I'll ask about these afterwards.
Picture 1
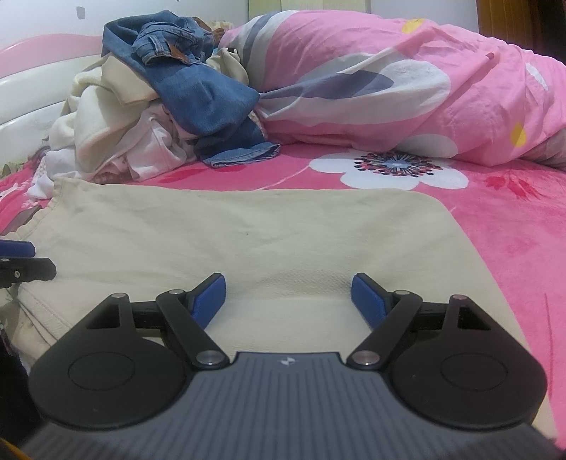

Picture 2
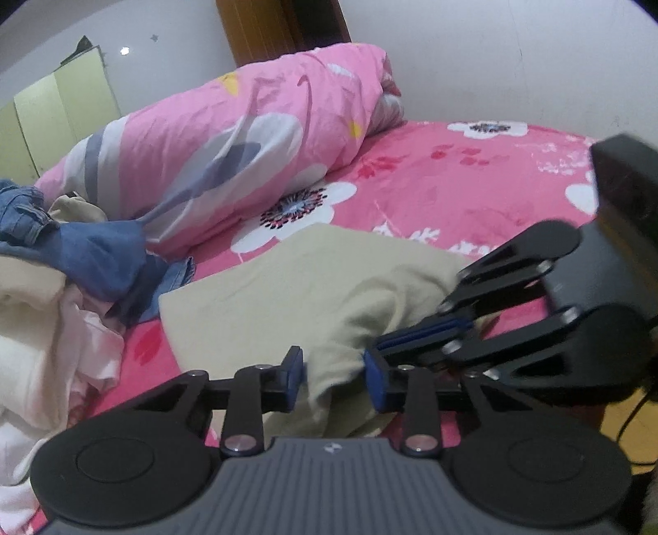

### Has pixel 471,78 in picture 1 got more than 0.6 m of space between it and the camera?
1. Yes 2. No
2

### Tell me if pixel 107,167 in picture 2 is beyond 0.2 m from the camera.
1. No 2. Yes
2

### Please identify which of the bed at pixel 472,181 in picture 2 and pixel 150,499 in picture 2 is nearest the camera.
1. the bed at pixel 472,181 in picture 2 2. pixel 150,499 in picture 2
2

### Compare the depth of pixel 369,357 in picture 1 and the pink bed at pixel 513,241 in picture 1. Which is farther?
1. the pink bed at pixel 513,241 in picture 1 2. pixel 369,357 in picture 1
1

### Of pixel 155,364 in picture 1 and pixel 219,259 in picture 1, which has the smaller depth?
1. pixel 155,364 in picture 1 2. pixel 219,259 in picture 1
1

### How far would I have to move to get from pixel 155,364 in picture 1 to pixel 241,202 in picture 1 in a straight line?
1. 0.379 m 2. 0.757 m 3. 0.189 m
3

